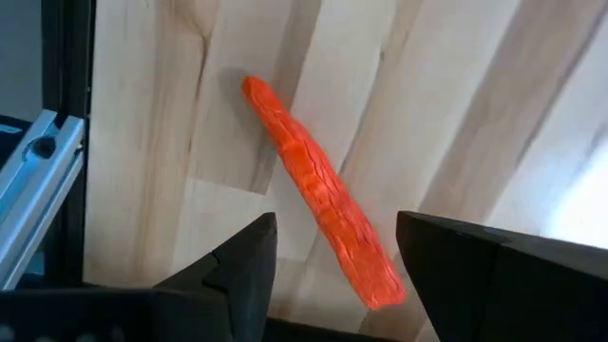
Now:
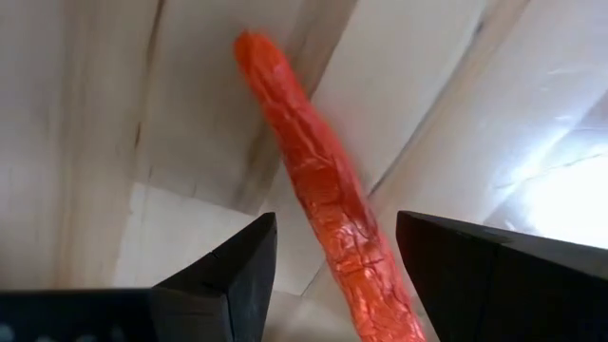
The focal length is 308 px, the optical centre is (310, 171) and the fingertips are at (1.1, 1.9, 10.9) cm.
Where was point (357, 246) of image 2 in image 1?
[332, 202]
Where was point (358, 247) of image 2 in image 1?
[332, 203]
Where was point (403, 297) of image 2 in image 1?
[372, 243]
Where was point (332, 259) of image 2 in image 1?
[317, 216]
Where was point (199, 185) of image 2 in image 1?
[226, 175]
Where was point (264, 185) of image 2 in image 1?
[268, 173]
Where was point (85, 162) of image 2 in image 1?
[159, 166]
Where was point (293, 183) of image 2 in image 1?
[285, 166]
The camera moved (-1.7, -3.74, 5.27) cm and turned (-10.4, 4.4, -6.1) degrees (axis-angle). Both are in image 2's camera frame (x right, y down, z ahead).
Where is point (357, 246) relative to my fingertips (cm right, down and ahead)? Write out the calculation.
Match in image 1: (332, 202)
Lens distortion: small
With the camera's turn undone = (332, 202) rotated by (10.4, -4.4, 6.1) degrees = (308, 147)
Shift in y = 147 − 246 = -99 px
Pixels from centre = 147 − 171 = -24 px
Depth = (focal length × move down − pixels from centre × move ahead) ÷ shift = (308 × (-3.74) − (-24) × 5.27) ÷ (-99) = (-1151.92 − (-126.48)) ÷ (-99) = -1025.44 ÷ (-99) = 10.4 cm
Right of the camera = (x − centre x) × depth ÷ focal length = (357 − 310) × 10.4 ÷ 308 = 1.6 cm
Down from the camera = (y − centre y) × depth ÷ focal length = (246 − 171) × 10.4 ÷ 308 = 2.5 cm
Offset = (right, down, depth) − fingertips = (1.6, 2.5, 10.4) − (1.1, 1.9, 10.9) = (0.5, 0.6, -0.5) cm
Between the fingers? yes
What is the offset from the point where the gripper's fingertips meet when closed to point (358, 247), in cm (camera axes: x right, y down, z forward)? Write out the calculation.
Match in image 1: (332, 203)
Lens distortion: small
With the camera's turn undone = (332, 203) rotated by (10.4, -4.4, 6.1) degrees = (308, 148)
Shift in y = 148 − 247 = -99 px
Pixels from centre = 148 − 171 = -23 px
Depth = (focal length × move down − pixels from centre × move ahead) ÷ shift = (308 × (-3.74) − (-23) × 5.27) ÷ (-99) = (-1151.92 − (-121.21)) ÷ (-99) = -1030.71 ÷ (-99) = 10.4 cm
Right of the camera = (x − centre x) × depth ÷ focal length = (358 − 310) × 10.4 ÷ 308 = 1.6 cm
Down from the camera = (y − centre y) × depth ÷ focal length = (247 − 171) × 10.4 ÷ 308 = 2.6 cm
Offset = (right, down, depth) − fingertips = (1.6, 2.6, 10.4) − (1.1, 1.9, 10.9) = (0.5, 0.7, -0.5) cm
Between the fingers? yes
